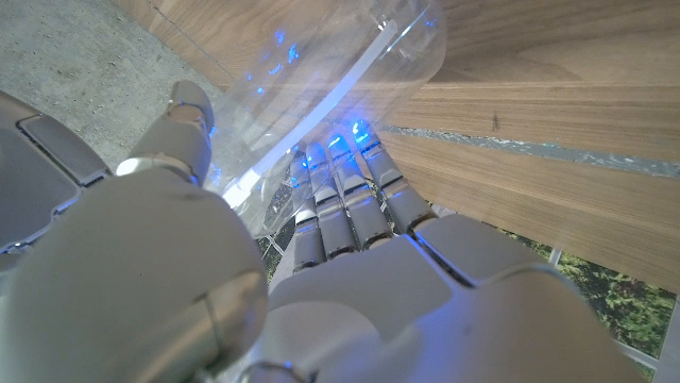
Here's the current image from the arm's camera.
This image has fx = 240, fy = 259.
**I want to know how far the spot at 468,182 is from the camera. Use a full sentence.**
The distance from the camera to the spot at 468,182 is 34.4 cm.

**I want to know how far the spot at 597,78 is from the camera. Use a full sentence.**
The distance from the camera to the spot at 597,78 is 13.8 cm.

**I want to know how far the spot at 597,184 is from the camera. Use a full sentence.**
The distance from the camera to the spot at 597,184 is 20.9 cm.

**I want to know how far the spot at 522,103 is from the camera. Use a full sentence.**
The distance from the camera to the spot at 522,103 is 18.0 cm.

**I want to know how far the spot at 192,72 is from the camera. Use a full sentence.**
The distance from the camera to the spot at 192,72 is 68.5 cm.

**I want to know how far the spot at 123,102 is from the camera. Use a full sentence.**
The distance from the camera to the spot at 123,102 is 60.8 cm.

